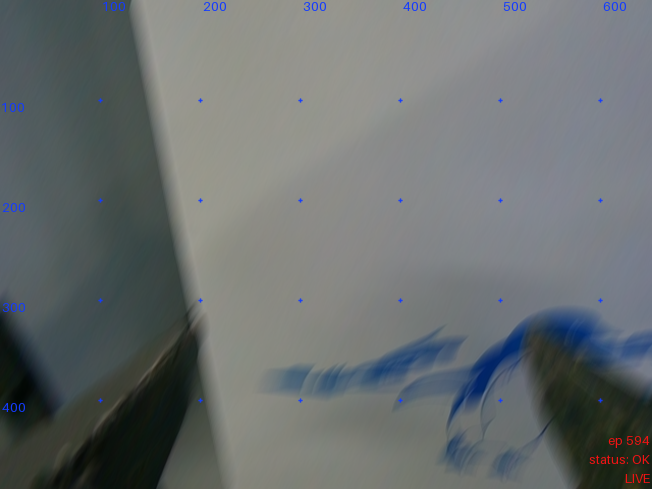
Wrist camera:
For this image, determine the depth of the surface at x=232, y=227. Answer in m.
Close to 0.194 m.
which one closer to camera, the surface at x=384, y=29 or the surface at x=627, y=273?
The surface at x=384, y=29, it seems.
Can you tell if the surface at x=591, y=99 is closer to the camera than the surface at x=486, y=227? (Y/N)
Y
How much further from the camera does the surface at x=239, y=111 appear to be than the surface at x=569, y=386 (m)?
That's about 0.084 m.
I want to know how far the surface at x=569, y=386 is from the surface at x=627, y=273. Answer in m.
0.130 m or so.
